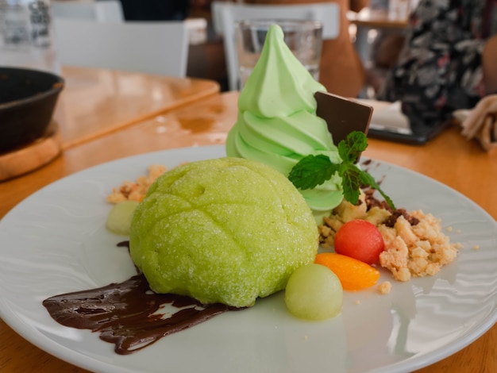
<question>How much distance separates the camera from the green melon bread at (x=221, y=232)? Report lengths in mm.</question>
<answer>381</answer>
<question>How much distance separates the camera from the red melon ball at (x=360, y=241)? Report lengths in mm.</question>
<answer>409</answer>
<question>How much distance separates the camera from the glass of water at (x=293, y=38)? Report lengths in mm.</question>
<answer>628</answer>
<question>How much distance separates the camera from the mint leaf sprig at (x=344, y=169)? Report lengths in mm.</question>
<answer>432</answer>
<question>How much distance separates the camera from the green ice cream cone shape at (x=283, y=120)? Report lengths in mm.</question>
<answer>465</answer>
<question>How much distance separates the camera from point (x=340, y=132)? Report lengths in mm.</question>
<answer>460</answer>
